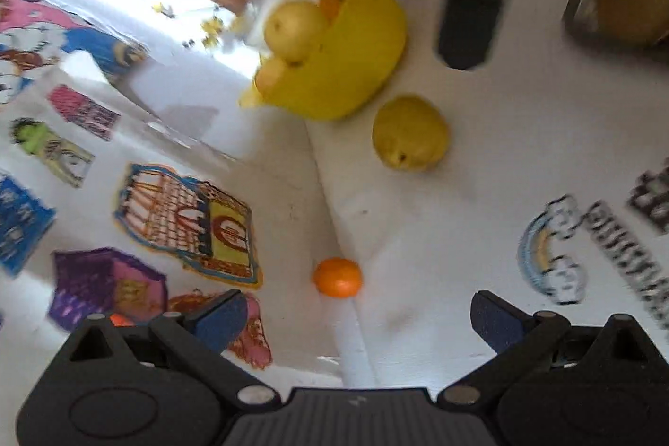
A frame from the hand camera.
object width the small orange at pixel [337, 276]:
36 millimeters
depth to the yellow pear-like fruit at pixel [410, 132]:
220 millimeters
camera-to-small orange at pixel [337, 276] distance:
242 millimeters
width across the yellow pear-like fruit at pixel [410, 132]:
54 millimeters
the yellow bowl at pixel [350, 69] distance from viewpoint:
297 millimeters
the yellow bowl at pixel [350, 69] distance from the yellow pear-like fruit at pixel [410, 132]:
116 millimeters
